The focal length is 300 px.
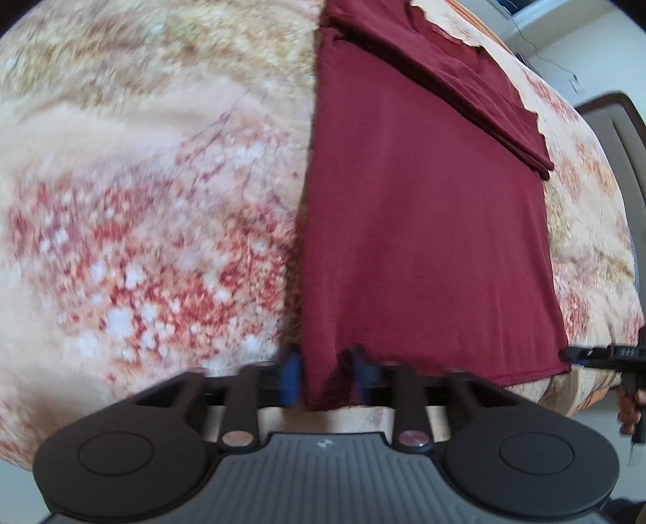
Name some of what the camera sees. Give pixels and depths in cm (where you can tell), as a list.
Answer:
- maroon shirt (424, 226): 20.3 cm
- dark-framed headboard (622, 121)

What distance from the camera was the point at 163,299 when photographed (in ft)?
0.473

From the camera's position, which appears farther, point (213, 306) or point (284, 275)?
point (284, 275)

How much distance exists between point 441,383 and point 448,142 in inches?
9.37

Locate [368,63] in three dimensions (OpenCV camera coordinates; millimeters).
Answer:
(38, -198, 223)

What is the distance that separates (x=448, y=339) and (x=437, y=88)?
251 mm

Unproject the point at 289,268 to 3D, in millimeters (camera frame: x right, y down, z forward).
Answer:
(-23, -6, 188)

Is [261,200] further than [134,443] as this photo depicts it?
Yes

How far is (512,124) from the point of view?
0.323 meters

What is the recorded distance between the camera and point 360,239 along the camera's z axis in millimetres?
180

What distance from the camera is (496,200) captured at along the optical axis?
0.261 meters

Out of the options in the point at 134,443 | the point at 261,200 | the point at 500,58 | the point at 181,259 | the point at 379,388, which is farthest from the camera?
the point at 500,58

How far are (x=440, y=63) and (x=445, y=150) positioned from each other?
0.476ft

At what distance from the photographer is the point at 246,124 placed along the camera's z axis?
0.178 metres

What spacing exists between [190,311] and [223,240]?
4.5 cm

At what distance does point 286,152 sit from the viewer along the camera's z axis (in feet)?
0.638

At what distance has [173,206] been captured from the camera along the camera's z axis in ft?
0.495

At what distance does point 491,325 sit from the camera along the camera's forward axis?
0.698ft
